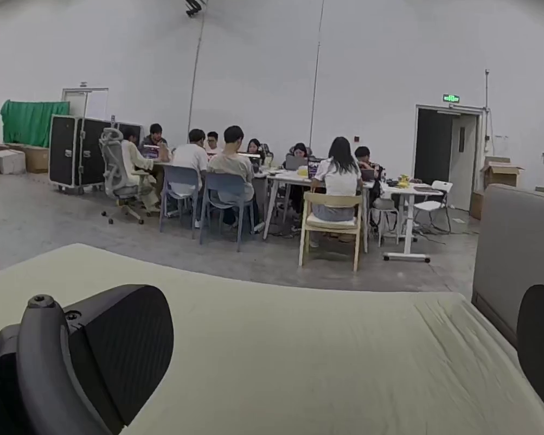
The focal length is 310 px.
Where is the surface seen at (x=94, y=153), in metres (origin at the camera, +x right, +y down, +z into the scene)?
(-3.287, -0.946, 5.078)

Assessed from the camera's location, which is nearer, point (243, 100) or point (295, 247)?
point (295, 247)

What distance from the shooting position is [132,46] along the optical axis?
242.56 inches

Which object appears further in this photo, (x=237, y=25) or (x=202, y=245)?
(x=237, y=25)

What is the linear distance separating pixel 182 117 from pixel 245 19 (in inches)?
96.84

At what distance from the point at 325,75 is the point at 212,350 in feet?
18.731

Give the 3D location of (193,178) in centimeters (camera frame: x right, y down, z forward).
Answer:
(-90.3, -41.4, 348.5)

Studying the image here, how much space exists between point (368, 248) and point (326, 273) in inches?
39.44

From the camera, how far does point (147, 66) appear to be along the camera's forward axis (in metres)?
6.180

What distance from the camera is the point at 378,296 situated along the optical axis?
4.133 ft

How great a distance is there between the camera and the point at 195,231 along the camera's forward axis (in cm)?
386.2

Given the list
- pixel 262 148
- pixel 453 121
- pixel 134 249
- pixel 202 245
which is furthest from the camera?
pixel 453 121

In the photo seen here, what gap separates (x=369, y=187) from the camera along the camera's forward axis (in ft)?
11.142

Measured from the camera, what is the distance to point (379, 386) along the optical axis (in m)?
0.732

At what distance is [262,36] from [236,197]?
412.1 centimetres

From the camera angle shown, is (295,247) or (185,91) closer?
(295,247)

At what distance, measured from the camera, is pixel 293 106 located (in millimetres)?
5753

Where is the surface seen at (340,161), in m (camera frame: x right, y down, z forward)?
(0.646, -0.524, 2.830)

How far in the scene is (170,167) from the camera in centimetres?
347.2

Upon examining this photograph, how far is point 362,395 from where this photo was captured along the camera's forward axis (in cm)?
70.5

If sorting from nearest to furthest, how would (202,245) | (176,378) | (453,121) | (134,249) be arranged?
1. (176,378)
2. (134,249)
3. (202,245)
4. (453,121)

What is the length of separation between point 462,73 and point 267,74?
4102 millimetres

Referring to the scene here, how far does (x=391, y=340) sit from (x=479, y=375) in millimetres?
313
